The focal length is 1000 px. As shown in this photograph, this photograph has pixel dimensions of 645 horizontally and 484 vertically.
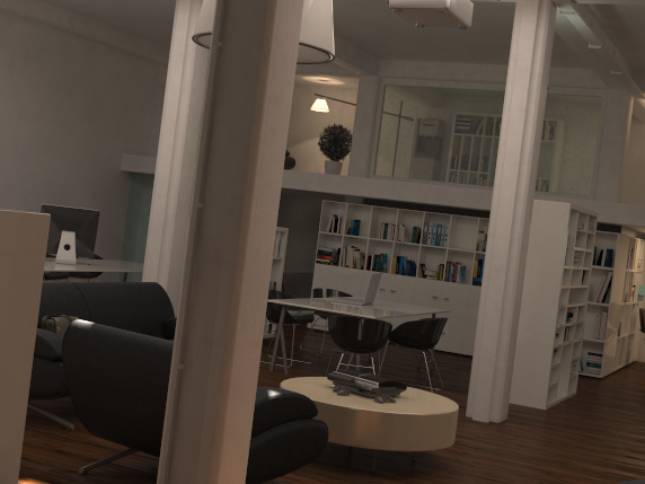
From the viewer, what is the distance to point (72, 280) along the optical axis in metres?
19.7

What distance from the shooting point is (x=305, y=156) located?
24.3 m

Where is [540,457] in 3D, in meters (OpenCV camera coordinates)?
(2.17, 2.14, 9.95)

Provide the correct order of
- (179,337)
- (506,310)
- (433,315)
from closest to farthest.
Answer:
(179,337) → (506,310) → (433,315)

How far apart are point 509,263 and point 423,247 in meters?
6.82

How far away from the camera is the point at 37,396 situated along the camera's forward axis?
8.71 meters

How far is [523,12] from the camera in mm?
11508

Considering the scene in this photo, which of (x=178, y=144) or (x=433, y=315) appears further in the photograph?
(x=433, y=315)

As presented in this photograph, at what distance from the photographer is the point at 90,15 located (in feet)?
60.3

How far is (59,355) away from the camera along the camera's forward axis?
8.68 metres

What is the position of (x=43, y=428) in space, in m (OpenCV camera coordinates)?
(-2.41, 1.61, 8.72)

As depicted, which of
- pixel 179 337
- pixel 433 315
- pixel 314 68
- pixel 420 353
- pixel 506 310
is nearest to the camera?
pixel 179 337

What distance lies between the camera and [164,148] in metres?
13.6

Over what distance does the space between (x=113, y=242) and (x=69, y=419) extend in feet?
38.9

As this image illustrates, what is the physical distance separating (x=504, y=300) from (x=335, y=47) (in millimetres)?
7356

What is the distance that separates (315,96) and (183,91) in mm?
10904

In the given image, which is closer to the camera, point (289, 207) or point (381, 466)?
point (381, 466)

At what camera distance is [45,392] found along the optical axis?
8666 mm

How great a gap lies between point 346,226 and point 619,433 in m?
8.19

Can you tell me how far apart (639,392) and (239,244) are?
38.6 feet

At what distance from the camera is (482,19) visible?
1470 cm

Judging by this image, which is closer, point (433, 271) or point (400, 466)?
point (400, 466)

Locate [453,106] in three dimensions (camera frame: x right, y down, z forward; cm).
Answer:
(248, -255, 1874)
